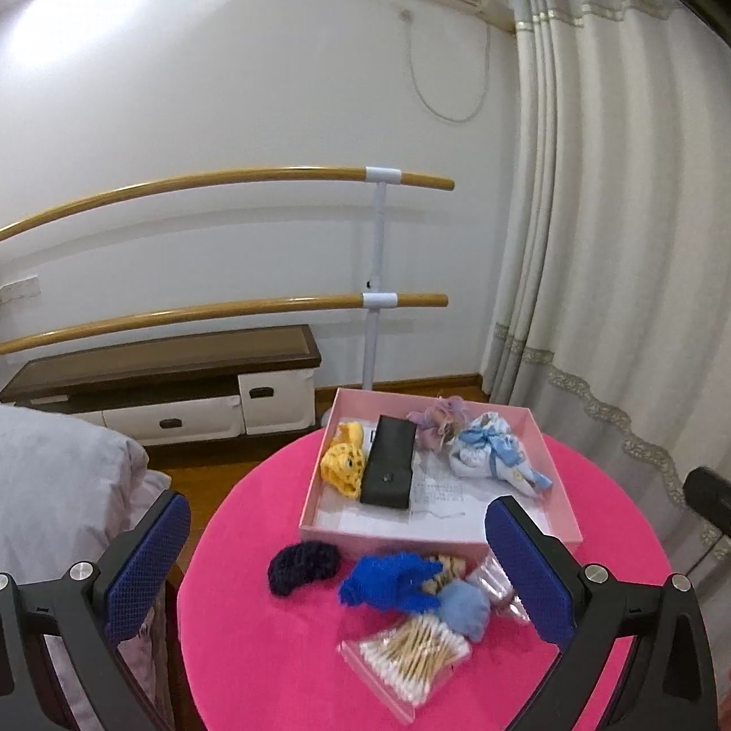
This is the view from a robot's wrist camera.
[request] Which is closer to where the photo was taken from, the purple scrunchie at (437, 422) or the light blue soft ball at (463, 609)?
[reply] The light blue soft ball.
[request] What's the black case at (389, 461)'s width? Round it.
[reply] 6 cm.
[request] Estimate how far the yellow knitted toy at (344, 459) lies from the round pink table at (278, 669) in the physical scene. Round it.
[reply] 26 cm.
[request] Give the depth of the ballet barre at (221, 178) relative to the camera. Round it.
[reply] 100 cm.
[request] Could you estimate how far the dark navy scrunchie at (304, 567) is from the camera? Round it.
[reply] 33 cm.
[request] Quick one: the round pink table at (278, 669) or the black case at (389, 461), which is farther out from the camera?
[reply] The black case.
